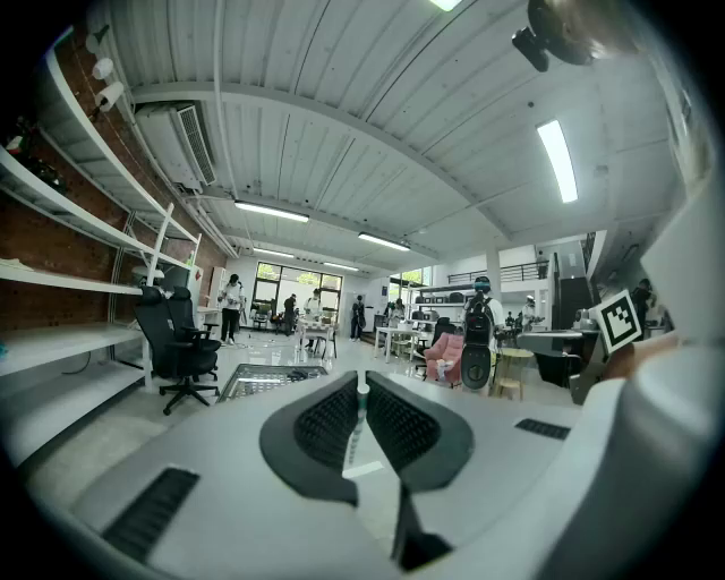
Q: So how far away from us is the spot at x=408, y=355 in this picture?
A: 4.41 m
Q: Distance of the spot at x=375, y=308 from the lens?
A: 5.58 m
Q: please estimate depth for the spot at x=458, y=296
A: 3.54 m
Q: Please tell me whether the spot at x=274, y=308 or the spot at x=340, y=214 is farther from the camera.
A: the spot at x=274, y=308
